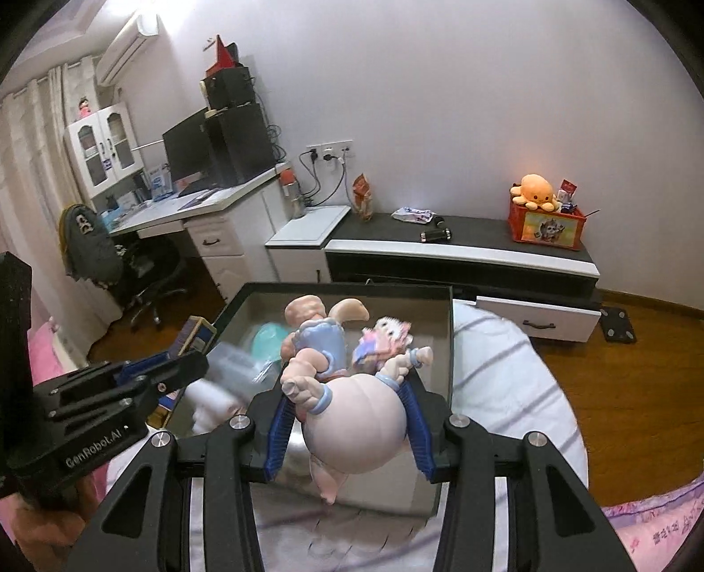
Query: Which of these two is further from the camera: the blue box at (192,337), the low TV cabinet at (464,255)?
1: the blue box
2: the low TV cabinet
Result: 2: the low TV cabinet
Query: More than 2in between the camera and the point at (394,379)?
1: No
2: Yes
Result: 2: Yes
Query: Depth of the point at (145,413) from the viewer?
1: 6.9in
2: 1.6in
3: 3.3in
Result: 3: 3.3in
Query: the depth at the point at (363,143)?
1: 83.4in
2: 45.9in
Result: 2: 45.9in
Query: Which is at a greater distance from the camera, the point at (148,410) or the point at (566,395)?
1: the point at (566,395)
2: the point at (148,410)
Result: 1: the point at (566,395)
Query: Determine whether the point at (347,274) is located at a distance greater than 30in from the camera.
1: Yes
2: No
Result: 1: Yes
